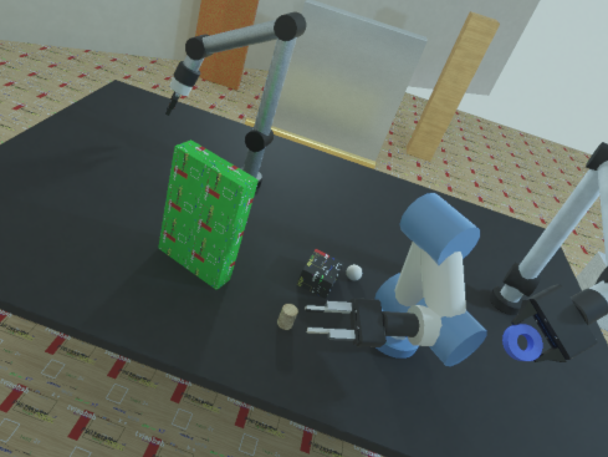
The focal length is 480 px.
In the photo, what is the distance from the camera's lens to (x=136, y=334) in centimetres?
98.9

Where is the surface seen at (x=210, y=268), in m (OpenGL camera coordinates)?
(-0.222, -0.094, -1.138)

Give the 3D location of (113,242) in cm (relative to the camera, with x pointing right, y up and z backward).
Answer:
(-47.6, -3.4, -117.9)

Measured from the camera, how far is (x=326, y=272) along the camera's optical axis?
4.100 feet

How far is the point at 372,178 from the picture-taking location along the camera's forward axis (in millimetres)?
1871

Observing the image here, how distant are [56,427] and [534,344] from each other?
4.464ft

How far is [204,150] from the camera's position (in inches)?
41.92

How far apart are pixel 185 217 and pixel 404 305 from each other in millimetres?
538

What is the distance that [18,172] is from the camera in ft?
4.190

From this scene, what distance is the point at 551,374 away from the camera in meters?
1.288

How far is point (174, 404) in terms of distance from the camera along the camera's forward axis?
5.409ft

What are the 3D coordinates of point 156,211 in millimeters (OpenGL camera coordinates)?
(-415, 49, -1325)

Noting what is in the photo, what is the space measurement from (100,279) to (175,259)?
0.190m

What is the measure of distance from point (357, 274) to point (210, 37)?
81.7 cm

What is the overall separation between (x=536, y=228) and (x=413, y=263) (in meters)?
1.126

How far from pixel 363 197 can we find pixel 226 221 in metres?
0.788

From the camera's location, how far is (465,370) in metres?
1.204

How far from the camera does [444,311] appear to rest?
3.201ft
